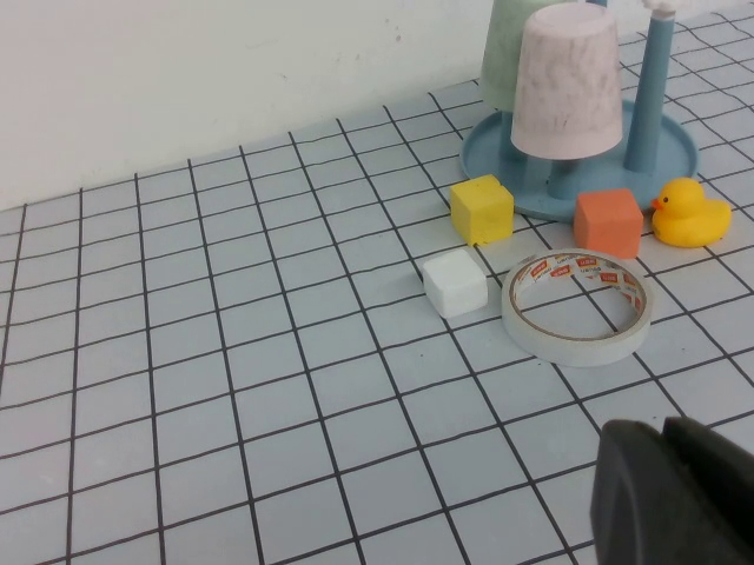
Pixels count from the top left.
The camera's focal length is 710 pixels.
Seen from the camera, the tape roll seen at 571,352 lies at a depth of 42.1 centimetres.
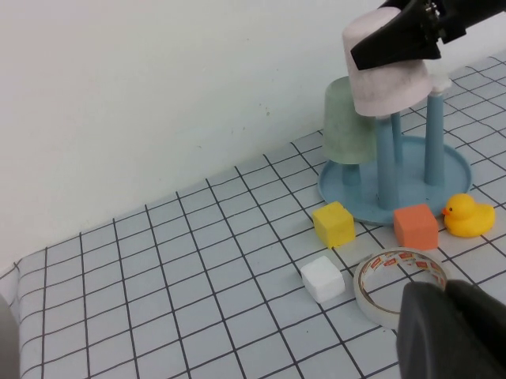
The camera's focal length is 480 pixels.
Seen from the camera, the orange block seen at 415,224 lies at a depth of 49.8 centimetres.
